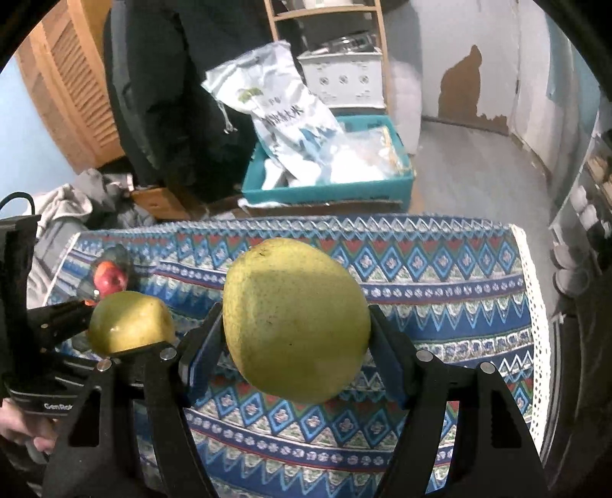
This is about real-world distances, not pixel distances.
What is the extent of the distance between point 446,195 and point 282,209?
74.6 centimetres

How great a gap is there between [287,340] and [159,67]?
0.619m

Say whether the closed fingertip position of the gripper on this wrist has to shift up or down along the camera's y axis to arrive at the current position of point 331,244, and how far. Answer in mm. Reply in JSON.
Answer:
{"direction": "up", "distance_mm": 40}

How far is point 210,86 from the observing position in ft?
1.249

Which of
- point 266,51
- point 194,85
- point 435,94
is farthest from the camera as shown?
point 435,94

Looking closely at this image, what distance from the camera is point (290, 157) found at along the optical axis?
19.62 inches

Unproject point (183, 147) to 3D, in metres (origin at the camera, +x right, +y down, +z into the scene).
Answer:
(-0.303, -0.268, 0.542)

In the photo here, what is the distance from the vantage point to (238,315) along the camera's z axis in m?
0.087

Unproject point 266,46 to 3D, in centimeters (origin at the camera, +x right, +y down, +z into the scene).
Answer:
(-6.6, -45.2, 38.5)

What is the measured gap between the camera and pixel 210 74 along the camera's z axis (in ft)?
1.195

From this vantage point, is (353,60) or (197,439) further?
(353,60)

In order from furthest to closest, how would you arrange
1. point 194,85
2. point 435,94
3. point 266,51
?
point 435,94 > point 194,85 > point 266,51

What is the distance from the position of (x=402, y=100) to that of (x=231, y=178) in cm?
77.2

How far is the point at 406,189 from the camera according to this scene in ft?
1.356

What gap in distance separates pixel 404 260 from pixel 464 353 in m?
0.147

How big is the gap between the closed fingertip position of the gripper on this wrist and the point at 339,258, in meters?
0.196

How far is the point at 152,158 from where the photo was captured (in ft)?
1.922

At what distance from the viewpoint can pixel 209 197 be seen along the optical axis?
2.953ft

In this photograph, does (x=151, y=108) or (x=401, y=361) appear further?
(x=151, y=108)

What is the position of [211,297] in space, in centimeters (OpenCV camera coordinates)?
(-12.4, 7.2, 32.6)

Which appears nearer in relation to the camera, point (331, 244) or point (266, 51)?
point (331, 244)

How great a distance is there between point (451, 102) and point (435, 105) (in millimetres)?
116

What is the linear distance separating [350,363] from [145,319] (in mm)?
136

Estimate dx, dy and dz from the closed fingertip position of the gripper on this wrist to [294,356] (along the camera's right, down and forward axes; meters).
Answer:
(-0.002, 0.003, -0.049)

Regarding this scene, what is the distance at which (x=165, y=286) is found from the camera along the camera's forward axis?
333 millimetres

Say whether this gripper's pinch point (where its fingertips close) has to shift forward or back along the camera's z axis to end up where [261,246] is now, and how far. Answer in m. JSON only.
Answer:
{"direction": "back", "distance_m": 0.027}

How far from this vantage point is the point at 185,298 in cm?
32.4
